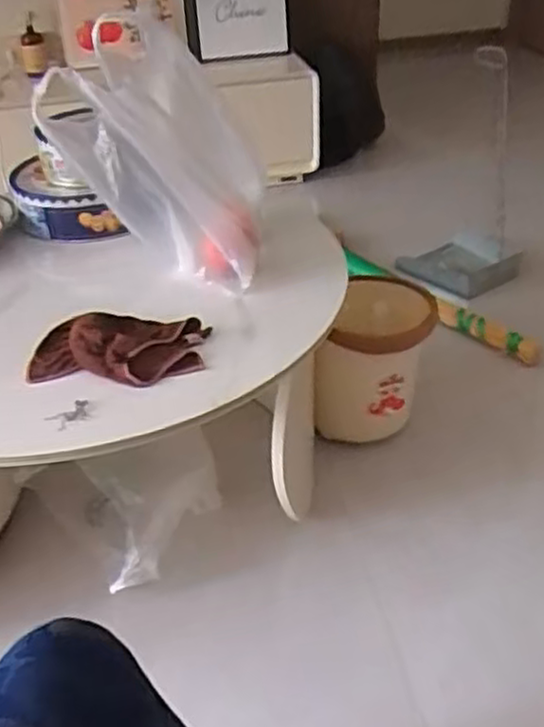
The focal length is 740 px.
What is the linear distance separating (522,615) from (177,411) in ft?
2.18

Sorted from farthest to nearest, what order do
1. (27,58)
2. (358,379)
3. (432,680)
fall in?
(27,58) > (358,379) > (432,680)

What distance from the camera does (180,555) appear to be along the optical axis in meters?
1.15

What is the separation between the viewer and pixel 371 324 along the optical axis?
49.48 inches

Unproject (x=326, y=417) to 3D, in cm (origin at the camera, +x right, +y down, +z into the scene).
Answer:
(9.8, 9.6, 133.7)

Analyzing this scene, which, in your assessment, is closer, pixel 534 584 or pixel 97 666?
pixel 97 666

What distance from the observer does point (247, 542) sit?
1168 millimetres

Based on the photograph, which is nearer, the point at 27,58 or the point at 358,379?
the point at 358,379

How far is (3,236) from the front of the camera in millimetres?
1131

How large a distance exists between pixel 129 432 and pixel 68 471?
1.696ft

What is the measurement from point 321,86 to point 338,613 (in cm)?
171.7

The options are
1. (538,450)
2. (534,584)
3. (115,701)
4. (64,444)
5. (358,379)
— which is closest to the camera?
(115,701)

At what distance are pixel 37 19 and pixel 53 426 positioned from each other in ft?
5.92

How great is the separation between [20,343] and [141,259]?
249 mm

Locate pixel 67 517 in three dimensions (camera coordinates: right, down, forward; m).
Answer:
(-0.348, 0.262, 1.253)

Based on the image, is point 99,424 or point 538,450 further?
point 538,450

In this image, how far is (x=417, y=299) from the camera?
1286 mm

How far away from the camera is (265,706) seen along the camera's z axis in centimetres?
102.1

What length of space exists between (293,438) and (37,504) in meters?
0.46

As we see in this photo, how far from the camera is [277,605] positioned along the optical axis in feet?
3.63

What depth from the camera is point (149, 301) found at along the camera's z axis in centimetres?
107.8

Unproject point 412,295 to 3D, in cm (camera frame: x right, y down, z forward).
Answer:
(24.5, -11.8, 129.8)

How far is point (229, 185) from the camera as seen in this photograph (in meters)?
1.05
